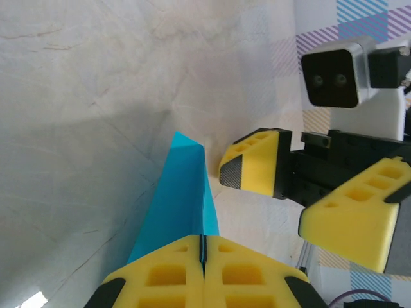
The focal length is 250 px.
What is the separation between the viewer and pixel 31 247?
88 mm

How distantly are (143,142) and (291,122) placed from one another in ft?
1.213

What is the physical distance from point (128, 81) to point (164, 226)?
0.074 meters

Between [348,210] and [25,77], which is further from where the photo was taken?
[348,210]

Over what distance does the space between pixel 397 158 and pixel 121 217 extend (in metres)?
0.150

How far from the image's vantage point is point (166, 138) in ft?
0.500

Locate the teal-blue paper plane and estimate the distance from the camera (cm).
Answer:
[177, 192], 11.4 cm

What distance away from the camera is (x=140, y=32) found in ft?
0.448

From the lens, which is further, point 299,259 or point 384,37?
point 384,37

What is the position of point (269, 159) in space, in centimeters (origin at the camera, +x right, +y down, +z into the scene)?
(5.6, 0.4, 20.8)

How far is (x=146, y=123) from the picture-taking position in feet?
0.456

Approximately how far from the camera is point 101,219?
11.2 centimetres

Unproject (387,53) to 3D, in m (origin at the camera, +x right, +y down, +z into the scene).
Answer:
(0.106, -0.057, 0.142)

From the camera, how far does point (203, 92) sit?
0.627 ft

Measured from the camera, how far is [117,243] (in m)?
0.119

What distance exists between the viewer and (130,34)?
0.428ft

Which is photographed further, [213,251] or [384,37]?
[384,37]

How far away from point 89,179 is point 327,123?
605mm
